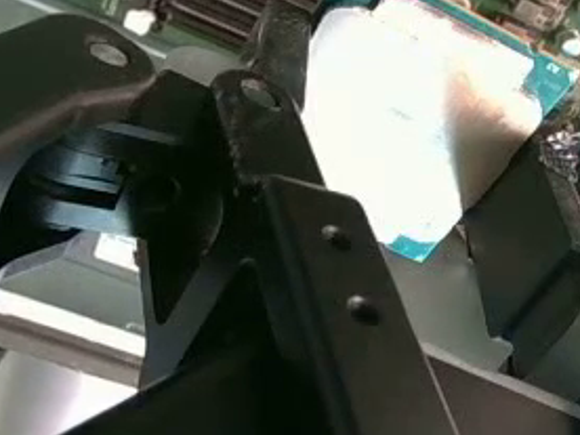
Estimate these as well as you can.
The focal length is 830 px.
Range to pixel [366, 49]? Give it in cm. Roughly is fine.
13 cm
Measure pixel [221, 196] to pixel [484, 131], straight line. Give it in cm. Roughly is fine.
6 cm
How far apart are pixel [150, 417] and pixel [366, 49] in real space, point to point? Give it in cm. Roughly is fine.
8 cm
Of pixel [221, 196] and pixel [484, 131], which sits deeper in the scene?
Pixel [484, 131]
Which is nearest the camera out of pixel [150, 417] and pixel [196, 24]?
Pixel [150, 417]
